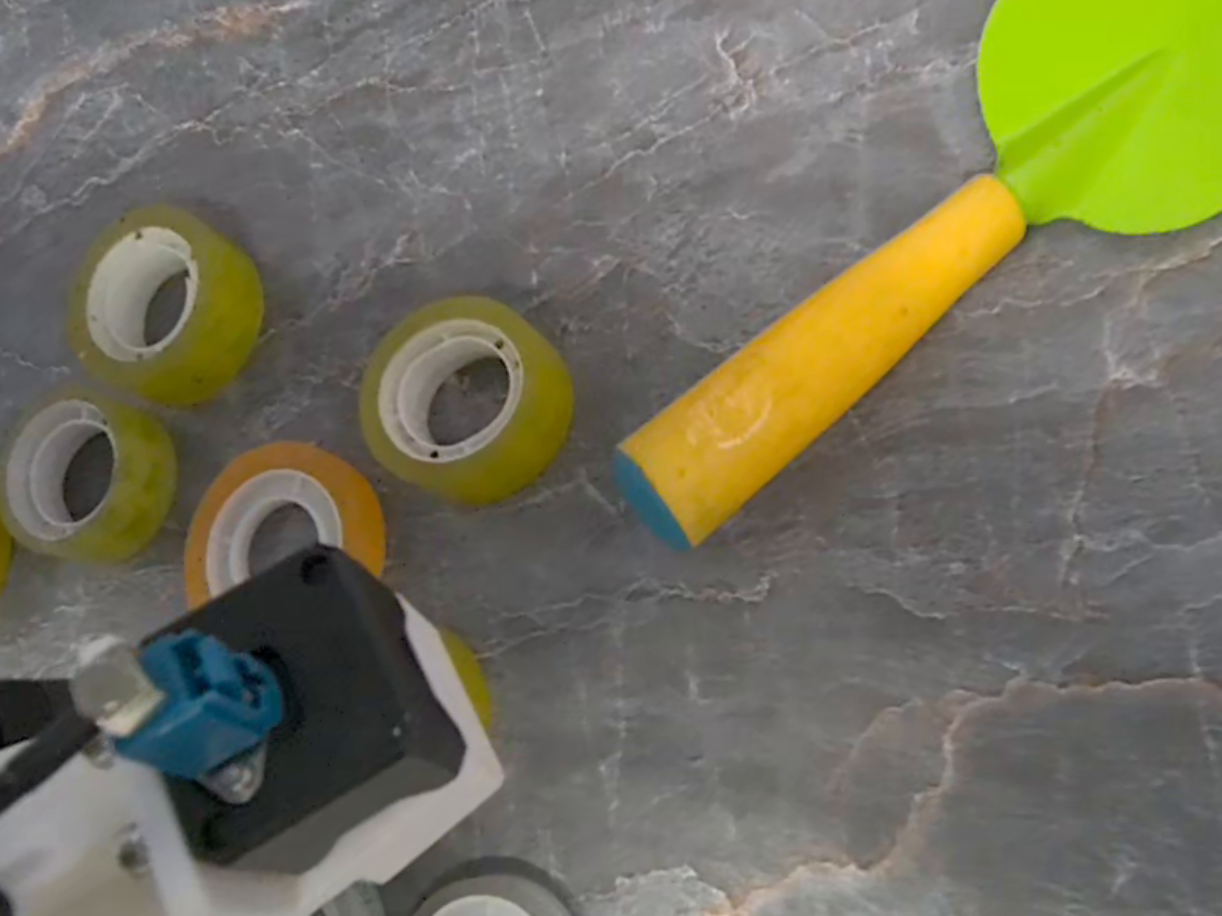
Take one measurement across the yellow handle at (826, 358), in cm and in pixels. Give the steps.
Physical size ≈ 10.4 cm
Endpoints: (638, 511), (1018, 204)
Size in the image = √((1018 - 638)² + (511 - 204)²) = 489 px
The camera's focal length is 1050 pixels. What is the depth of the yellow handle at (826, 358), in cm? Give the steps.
Depth = focal length · physical size / size in the image = 1050 · 10.4 / 489 = 22.3 cm
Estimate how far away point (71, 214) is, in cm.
31.2
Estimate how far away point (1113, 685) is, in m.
0.220
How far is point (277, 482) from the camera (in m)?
0.271
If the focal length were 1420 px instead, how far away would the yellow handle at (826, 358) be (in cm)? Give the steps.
Depth = focal length · physical size / size in the image = 1420 · 10.4 / 489 = 30.2 cm
